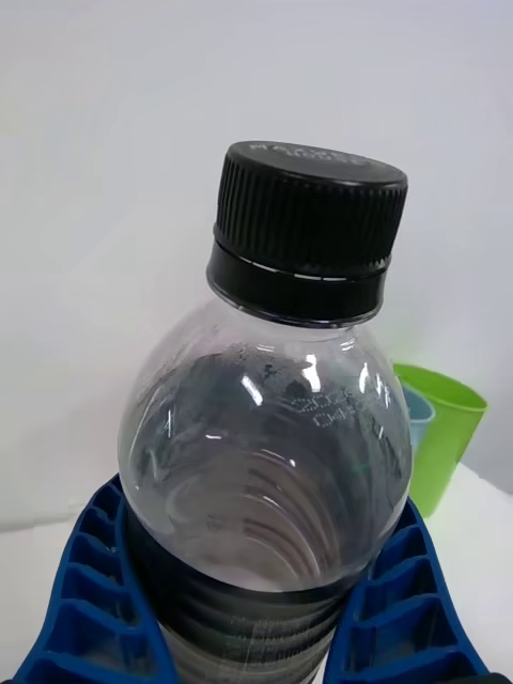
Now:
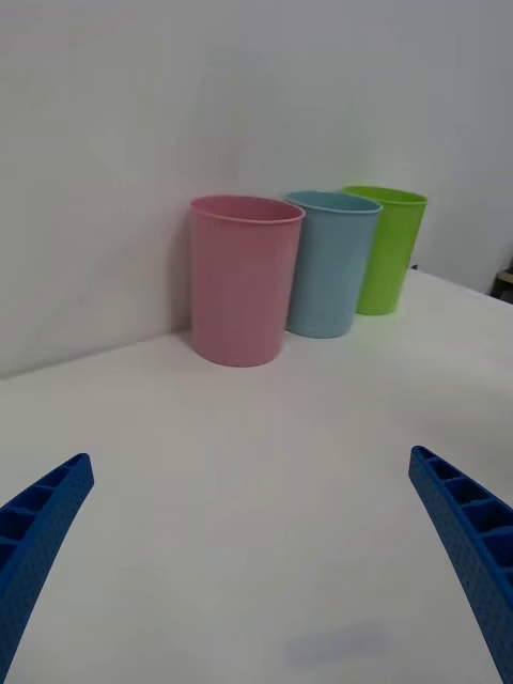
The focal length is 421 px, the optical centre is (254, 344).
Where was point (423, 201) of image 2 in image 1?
[482, 407]
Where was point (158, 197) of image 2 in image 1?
[158, 356]
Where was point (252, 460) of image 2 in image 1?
out of view
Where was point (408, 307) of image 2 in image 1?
[442, 524]
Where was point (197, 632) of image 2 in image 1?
out of view
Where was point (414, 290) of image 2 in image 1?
[449, 494]
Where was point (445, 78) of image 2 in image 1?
out of view
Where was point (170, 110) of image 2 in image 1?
[195, 265]
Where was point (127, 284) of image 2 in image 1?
[92, 452]
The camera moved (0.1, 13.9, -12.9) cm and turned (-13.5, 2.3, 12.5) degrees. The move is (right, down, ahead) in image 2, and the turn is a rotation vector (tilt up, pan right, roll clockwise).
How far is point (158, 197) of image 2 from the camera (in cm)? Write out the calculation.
Match in image 1: (158, 356)
Lens distortion: small
Corrected for the turn = (158, 356) rotated by (13.5, -2.3, -12.5) degrees = (133, 279)
Shift in y = 279 − 197 = 82 px
Pixels from centre = 279 − 344 = -65 px
Depth = (focal length × move down − pixels from centre × move ahead) / shift = (421 × 13.9 − (-65) × (-12.9)) / 82 = (5851.9 − 838.5) / 82 = 5013.4 / 82 = 61.1 cm
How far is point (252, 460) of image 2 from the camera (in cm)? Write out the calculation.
Match in image 1: out of view, so can't triangulate
Depth ≈ 47.5 cm
